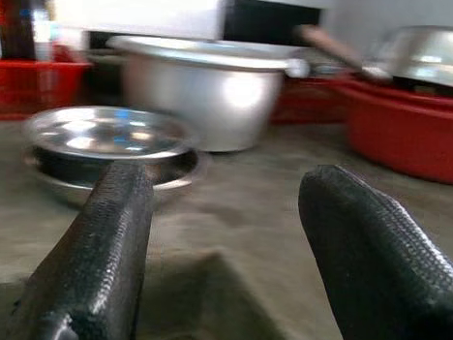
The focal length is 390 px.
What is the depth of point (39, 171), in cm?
31.9
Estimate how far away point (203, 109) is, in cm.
45.0
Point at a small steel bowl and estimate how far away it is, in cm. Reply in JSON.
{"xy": [108, 134], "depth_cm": 40.7}
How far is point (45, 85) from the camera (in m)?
0.526
